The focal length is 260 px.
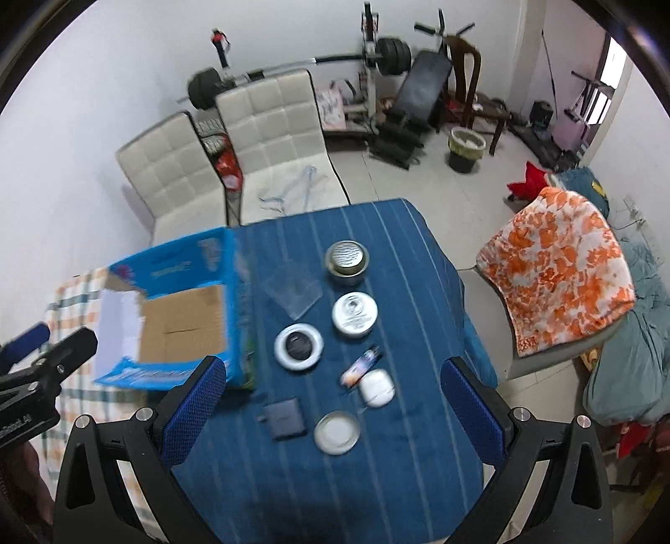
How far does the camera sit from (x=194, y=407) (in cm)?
8.0

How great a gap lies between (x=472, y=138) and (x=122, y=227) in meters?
2.204

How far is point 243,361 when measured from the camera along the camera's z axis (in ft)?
1.223

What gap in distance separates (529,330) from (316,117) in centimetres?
110.2

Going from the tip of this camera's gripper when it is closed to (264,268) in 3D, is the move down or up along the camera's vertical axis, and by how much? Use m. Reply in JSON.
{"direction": "up", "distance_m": 0.066}

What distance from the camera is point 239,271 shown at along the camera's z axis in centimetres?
44.1

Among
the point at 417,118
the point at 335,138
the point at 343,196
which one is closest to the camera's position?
the point at 343,196

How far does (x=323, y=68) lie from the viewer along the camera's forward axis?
1445mm

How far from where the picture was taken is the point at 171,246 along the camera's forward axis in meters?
0.407

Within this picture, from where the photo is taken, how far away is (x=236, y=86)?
0.753m

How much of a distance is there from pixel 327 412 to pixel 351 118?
7.271ft

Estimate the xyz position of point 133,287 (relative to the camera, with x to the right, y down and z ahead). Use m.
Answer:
(-0.450, 0.008, 0.456)

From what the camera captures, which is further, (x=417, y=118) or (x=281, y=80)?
(x=417, y=118)

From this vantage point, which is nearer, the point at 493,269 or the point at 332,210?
the point at 332,210

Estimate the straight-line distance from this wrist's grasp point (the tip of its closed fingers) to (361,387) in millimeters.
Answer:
275

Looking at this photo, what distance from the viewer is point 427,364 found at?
385 millimetres

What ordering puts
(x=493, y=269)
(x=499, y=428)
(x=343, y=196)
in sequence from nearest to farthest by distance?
(x=499, y=428)
(x=493, y=269)
(x=343, y=196)

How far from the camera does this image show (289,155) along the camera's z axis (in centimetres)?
105.2

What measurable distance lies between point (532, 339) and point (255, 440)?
72.5cm

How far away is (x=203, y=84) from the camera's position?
1.133 m

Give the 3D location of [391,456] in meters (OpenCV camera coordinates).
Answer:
(0.092, 0.270, 0.329)

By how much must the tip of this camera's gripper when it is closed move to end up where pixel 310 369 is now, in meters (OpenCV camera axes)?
(-0.036, 0.102, 0.272)

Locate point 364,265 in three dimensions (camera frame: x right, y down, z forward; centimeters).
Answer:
(5.4, -3.1, 43.6)

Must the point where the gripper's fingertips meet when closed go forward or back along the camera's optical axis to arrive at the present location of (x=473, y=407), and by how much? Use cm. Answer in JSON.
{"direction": "back", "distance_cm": 5.2}

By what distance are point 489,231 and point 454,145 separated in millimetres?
608

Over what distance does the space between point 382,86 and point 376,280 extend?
2080 millimetres

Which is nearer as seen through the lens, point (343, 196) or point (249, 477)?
point (249, 477)
